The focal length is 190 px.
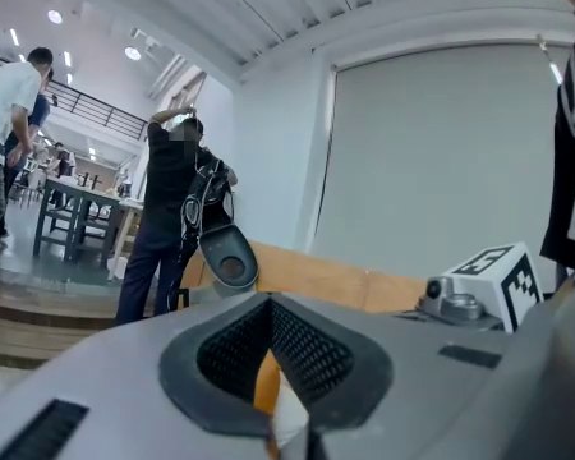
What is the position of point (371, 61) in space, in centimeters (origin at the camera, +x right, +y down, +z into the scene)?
(73.3, -132.6, 116.1)

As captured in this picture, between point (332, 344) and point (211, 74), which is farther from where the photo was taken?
point (211, 74)

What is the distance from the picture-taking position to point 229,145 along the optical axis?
1714 mm

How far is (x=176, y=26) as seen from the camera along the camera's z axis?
1008 mm

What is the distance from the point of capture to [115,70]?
3311 mm

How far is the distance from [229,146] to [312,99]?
927mm

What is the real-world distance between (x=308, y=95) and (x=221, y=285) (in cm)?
150.5

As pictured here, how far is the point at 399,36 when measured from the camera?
0.92 metres

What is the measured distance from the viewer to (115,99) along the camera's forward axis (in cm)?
377.4

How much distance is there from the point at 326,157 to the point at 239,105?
121.0 centimetres

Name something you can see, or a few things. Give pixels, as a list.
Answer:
- cushion [267, 378]

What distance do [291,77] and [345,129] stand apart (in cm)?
73.4

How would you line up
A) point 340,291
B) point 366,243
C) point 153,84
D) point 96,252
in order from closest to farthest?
1. point 340,291
2. point 366,243
3. point 96,252
4. point 153,84

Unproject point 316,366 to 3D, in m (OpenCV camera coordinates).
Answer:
(0.013, 0.059, 0.077)

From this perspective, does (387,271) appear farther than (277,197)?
No

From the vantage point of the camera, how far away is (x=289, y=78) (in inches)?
54.72

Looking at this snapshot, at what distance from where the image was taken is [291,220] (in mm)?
1196

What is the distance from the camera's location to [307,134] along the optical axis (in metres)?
1.21
